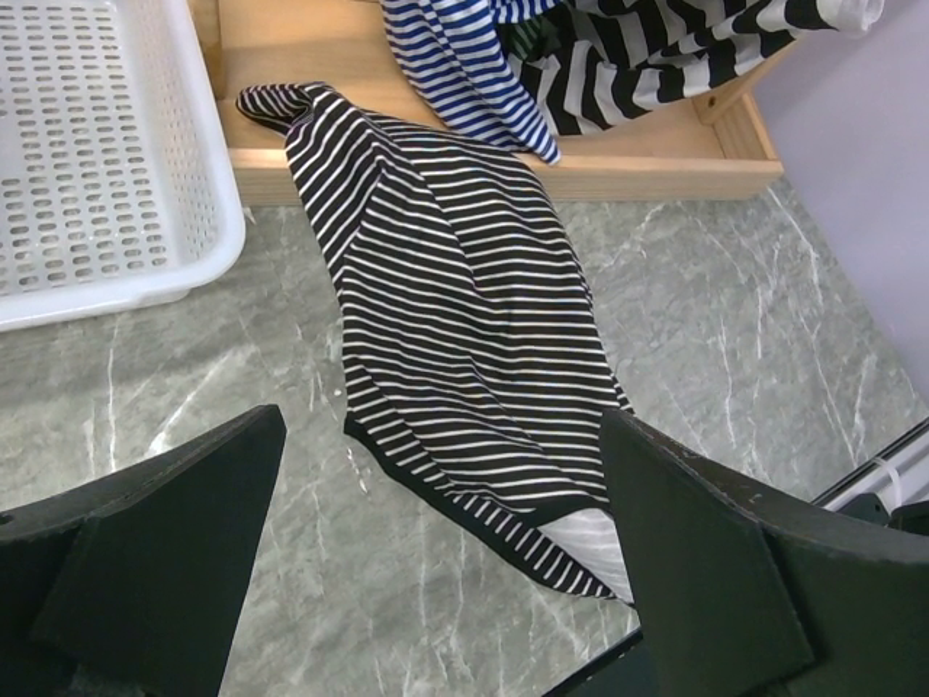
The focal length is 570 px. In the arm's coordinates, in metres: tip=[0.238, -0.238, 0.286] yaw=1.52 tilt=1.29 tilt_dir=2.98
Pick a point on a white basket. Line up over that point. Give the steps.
White basket: at (121, 209)
Where the gripper would land: (318, 518)
Offset right in the picture ≈ -0.163 m
Offset up in the picture ≈ 0.205 m
Picture right, in the arm's axes = (cos(yaw), sin(yaw)) = (cos(1.52), sin(1.52)) = (0.051, 0.999)
Picture up, in the arm's axes = (-sin(yaw), cos(yaw)) = (-0.999, 0.051)
Move = offset right × picture right + offset up × picture up = -0.163 × (0.051, 0.999) + 0.205 × (-0.999, 0.051) = (-0.213, -0.152) m
New position = tip + move = (0.238, -0.238) + (-0.213, -0.152) = (0.025, -0.390) m
Length of the move = √((-0.213)² + (-0.152)²) = 0.262 m
Already lined up (within 0.02 m)? 0.262 ≥ 0.02, so no
